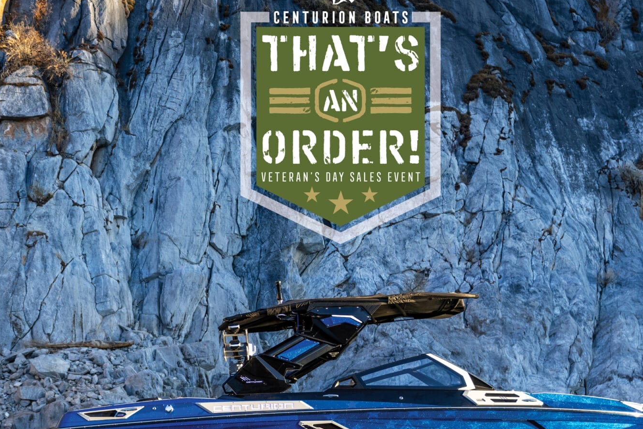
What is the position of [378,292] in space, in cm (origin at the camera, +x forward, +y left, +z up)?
(2217, -172, -234)

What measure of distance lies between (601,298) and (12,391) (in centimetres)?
1632

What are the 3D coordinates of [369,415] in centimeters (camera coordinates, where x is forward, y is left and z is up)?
(1005, -65, -275)

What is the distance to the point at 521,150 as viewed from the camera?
83.9 ft

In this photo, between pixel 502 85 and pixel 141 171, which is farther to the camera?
pixel 502 85

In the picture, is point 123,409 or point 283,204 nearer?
point 123,409

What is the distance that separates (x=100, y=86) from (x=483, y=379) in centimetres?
1395

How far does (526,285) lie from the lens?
2169cm

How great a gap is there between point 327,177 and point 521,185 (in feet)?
21.3

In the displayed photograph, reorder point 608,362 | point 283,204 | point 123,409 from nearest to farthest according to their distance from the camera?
point 123,409 < point 608,362 < point 283,204

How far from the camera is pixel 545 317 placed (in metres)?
21.1

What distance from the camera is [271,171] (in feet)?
78.6

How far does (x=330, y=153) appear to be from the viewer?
76.7 ft

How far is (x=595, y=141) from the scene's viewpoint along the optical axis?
2669 cm

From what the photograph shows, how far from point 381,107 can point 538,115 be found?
6355 millimetres

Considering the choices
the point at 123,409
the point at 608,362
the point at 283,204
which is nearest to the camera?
the point at 123,409

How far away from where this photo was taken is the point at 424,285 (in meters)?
22.3

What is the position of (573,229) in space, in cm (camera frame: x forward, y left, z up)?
(2356, -805, -49)

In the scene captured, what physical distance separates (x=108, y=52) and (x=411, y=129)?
9.99 meters

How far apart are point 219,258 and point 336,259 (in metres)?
3.57

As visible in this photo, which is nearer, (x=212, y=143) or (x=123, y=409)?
(x=123, y=409)

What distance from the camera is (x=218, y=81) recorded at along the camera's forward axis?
968 inches

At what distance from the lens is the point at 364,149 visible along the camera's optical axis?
77.8 ft
